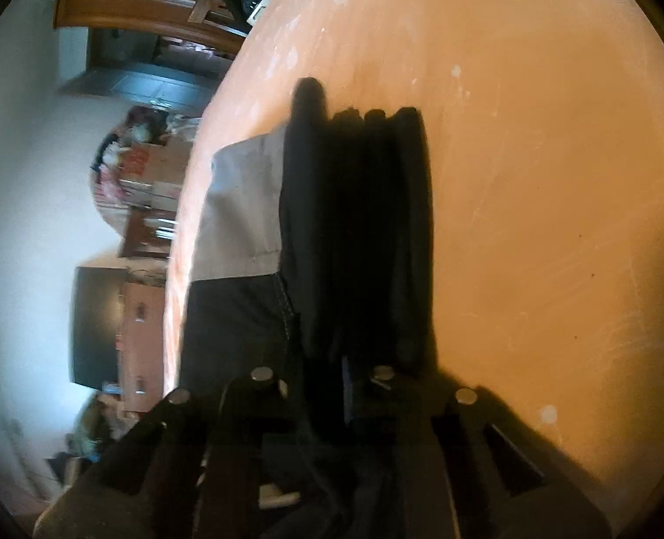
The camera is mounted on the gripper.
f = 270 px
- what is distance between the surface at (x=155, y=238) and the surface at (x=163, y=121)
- ~93.3 centimetres
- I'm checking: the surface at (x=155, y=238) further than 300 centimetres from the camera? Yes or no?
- No
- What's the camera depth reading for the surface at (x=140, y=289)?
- ~113.7 centimetres
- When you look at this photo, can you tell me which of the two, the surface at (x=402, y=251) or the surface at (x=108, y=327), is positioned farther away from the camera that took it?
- The surface at (x=108, y=327)
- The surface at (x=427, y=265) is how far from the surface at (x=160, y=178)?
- ~184.5 centimetres
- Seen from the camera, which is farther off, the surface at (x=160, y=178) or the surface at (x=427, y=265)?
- The surface at (x=160, y=178)
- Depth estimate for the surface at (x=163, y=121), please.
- ~151.0 centimetres
